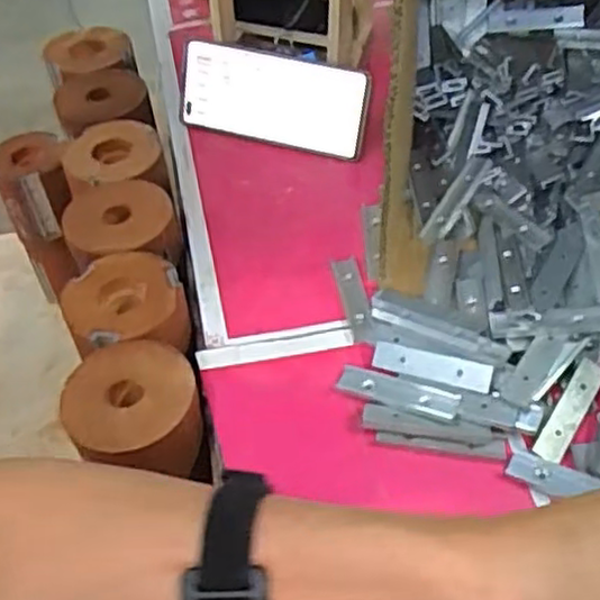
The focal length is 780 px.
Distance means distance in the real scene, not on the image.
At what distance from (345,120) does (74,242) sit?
0.245 metres

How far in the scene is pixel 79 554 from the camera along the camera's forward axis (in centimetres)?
32.6

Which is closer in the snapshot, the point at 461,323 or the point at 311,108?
the point at 461,323

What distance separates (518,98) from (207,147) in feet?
0.882

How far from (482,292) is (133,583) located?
30.9 centimetres

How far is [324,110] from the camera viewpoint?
2.148 ft

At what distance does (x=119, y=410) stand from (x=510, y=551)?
25.9 centimetres

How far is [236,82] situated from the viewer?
26.11 inches

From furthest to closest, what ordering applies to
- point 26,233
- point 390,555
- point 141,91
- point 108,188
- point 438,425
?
point 26,233 > point 141,91 > point 108,188 > point 438,425 > point 390,555

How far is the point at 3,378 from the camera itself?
85.0 cm

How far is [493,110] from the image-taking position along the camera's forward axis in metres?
0.595

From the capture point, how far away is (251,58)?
651 mm

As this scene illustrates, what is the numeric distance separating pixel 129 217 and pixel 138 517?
296 millimetres

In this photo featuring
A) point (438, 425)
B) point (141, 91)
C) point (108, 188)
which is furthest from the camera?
point (141, 91)

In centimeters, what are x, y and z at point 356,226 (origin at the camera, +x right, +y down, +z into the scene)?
(4.5, -5.8, 60.5)

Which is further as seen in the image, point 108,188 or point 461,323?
point 108,188

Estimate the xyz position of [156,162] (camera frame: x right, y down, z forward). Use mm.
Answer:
(-113, -110, 625)

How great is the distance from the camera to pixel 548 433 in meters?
0.472

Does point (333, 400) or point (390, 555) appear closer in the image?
point (390, 555)

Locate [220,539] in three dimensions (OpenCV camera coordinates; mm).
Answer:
(-32, 97, 321)

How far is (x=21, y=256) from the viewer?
98.2 cm

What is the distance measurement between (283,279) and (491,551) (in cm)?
32.3

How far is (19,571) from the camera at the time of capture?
0.327 metres
